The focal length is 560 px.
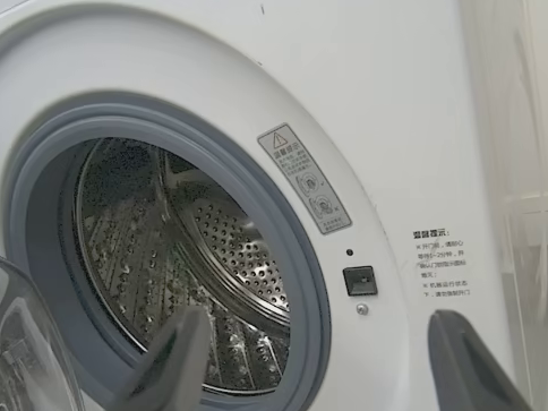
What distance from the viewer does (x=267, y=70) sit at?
0.335m

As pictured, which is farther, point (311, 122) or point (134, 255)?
point (134, 255)

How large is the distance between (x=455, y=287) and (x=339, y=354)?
0.381 ft

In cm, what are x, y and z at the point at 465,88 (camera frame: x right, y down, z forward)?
(9.9, -6.0, 29.0)

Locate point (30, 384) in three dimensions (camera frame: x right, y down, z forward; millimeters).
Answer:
(-172, 126, 393)

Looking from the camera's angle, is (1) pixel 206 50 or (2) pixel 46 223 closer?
(1) pixel 206 50

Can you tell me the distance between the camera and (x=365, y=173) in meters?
0.330

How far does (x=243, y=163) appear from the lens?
1.262 ft

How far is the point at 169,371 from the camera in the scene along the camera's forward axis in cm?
8.7

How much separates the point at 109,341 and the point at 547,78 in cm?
88.6

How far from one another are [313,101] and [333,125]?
1.8 cm

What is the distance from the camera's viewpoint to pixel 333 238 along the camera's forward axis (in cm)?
37.5

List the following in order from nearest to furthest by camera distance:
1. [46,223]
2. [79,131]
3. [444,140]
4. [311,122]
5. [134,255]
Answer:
[444,140]
[311,122]
[79,131]
[46,223]
[134,255]

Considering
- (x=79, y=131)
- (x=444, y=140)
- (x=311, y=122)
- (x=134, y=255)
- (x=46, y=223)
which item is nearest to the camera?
(x=444, y=140)

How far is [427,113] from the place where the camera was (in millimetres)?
302

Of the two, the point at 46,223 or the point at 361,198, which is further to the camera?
the point at 46,223

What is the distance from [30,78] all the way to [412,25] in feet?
0.972

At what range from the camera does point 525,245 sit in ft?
1.326

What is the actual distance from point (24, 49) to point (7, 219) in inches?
6.37

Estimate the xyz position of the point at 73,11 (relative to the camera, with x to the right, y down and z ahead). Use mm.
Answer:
(-138, -133, 395)

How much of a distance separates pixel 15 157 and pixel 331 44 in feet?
0.994

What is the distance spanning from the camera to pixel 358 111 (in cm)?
31.9

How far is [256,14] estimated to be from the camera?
0.327 meters
